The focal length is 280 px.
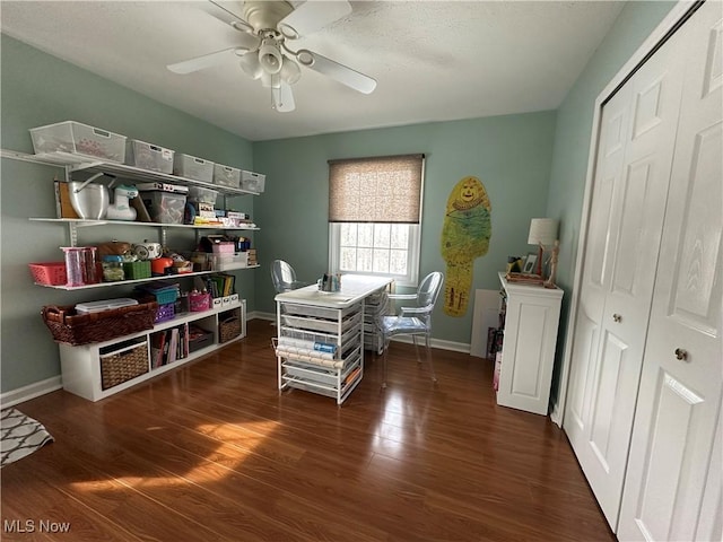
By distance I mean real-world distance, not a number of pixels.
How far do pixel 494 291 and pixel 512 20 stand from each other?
2.25 meters

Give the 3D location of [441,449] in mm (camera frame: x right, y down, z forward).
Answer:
(483, 1086, 1712)

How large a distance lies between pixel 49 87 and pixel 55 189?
0.72m

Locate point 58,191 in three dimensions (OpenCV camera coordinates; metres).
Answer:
(-2.21, -0.58, 2.06)

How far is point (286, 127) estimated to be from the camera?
3342mm

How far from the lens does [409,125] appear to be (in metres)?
3.18

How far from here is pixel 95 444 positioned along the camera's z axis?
1684 mm

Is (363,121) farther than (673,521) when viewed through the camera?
Yes

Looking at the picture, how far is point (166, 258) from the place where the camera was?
8.48 ft

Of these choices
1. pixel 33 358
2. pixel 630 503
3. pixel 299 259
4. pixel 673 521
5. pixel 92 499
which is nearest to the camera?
pixel 673 521

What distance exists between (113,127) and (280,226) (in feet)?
6.25

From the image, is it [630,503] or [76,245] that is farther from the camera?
[76,245]

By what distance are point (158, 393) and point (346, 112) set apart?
304 cm

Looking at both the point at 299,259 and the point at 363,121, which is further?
the point at 299,259

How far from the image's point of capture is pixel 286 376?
235 cm

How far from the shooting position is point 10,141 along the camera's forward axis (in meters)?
1.91

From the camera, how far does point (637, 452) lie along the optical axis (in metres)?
1.11

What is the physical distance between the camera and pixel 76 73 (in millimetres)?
2182

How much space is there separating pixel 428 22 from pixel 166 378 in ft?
10.7

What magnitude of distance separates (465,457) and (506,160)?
2.71 meters

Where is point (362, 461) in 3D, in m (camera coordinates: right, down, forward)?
(0.00, 1.09, 1.61)

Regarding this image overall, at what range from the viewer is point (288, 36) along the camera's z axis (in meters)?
1.46

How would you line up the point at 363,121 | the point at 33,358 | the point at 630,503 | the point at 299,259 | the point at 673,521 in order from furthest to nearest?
1. the point at 299,259
2. the point at 363,121
3. the point at 33,358
4. the point at 630,503
5. the point at 673,521
